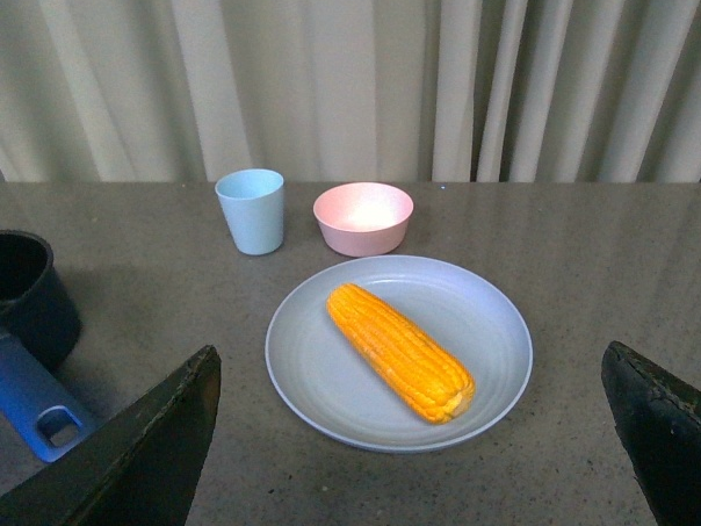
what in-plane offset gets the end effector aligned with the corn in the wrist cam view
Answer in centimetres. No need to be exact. 3 cm right, then 17 cm down
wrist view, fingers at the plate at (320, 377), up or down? Down
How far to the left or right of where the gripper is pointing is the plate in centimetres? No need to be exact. 5 cm left
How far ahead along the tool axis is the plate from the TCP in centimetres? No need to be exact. Approximately 20 cm
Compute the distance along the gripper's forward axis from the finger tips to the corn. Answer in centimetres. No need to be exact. Approximately 17 cm
